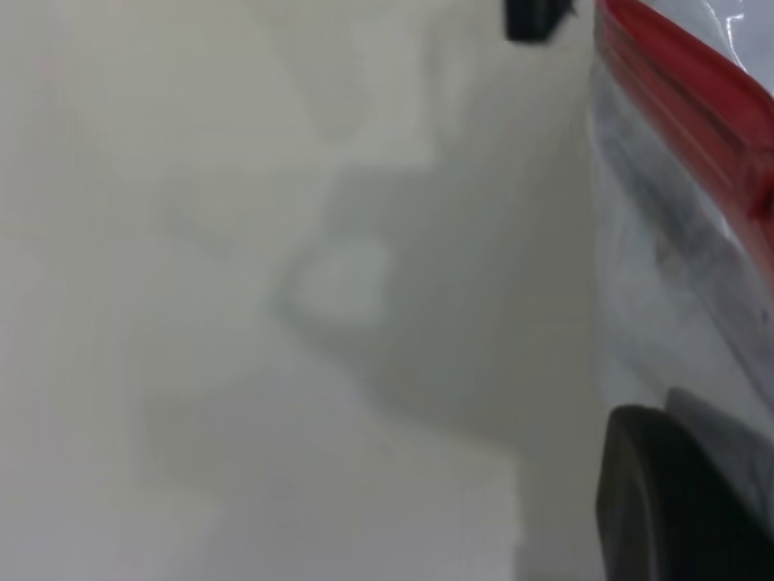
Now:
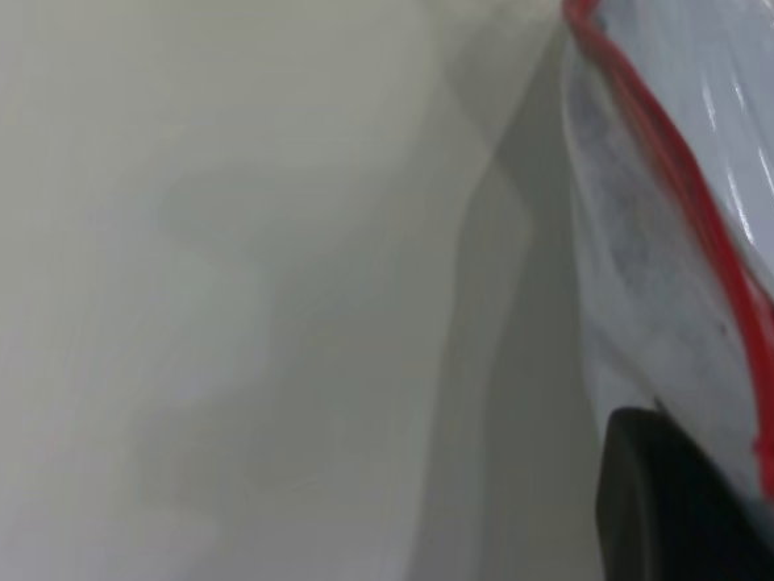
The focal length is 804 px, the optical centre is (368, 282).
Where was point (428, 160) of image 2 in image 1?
[329, 361]
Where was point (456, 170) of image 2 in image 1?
[362, 364]
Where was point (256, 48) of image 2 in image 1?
[107, 287]
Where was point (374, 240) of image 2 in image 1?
[297, 489]
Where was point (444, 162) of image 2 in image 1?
[347, 358]
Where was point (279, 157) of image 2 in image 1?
[168, 417]
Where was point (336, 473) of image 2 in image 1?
out of view
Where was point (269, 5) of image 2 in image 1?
[107, 230]
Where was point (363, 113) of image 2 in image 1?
[244, 327]
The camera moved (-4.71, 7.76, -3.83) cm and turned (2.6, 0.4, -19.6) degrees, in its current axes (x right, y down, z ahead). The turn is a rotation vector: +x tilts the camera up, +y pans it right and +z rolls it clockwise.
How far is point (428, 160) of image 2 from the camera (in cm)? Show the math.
Match in image 1: (329, 361)
Lens distortion: small
Corrected for the turn = (329, 361) rotated by (-2.6, -0.4, 19.6) degrees = (293, 379)
Disparity in y = 379 - 160 = 219 px
Pixels from centre = 379 - 282 = 97 px
Depth = (focal length · move down - pixels from centre · move ahead) / disparity = (804 · 7.76 - 97 · (-3.83)) / 219 = (6239.04 - (-371.51)) / 219 = 6610.55 / 219 = 30.2 cm
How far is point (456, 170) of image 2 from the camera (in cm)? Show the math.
Match in image 1: (362, 364)
Lens distortion: small
Corrected for the turn = (362, 364) rotated by (-2.6, -0.4, 19.6) degrees = (323, 393)
Disparity in y = 393 - 170 = 223 px
Pixels from centre = 393 - 282 = 111 px
Depth = (focal length · move down - pixels from centre · move ahead) / disparity = (804 · 7.76 - 111 · (-3.83)) / 223 = (6239.04 - (-425.13)) / 223 = 6664.17 / 223 = 29.9 cm
